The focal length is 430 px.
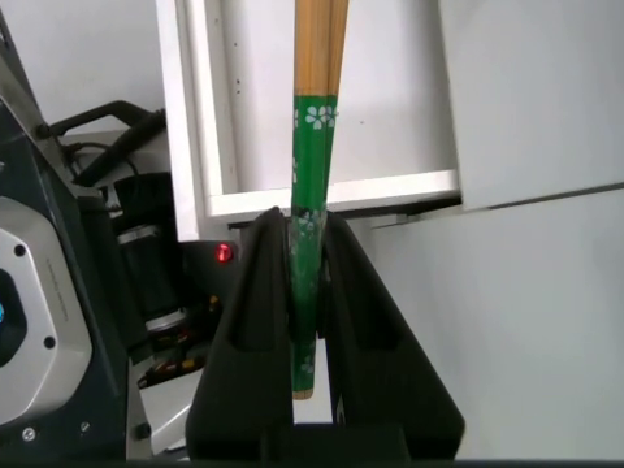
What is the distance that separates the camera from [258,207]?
463 mm

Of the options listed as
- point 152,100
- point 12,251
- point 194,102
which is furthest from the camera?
point 152,100

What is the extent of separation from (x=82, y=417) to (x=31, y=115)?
0.657 ft

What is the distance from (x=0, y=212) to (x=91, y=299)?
7.7 centimetres

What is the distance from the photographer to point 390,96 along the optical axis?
0.532m

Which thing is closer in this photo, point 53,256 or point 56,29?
point 53,256

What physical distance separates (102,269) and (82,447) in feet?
0.415

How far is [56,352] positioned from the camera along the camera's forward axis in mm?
238

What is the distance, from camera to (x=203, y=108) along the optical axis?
0.444m

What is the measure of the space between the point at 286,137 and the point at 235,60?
13.4cm

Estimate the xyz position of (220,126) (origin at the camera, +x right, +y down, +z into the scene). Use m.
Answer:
(-0.102, -0.119, 0.462)

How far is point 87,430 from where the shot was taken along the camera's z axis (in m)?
0.260

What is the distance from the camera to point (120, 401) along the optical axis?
26.2cm

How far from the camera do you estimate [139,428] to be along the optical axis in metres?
0.280

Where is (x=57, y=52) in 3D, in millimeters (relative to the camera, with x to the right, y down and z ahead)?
(-603, -431, 948)

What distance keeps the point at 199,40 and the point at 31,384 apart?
1.173 ft

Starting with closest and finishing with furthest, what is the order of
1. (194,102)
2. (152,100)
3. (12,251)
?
(12,251) → (194,102) → (152,100)

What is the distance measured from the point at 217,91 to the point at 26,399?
34.8 centimetres

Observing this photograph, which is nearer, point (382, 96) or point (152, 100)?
point (382, 96)

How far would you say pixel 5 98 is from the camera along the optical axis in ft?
0.773

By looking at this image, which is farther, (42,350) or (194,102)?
(194,102)

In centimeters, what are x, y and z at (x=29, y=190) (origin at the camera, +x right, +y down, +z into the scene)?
(-17.8, -2.7, 25.0)

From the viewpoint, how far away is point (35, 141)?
0.253 m
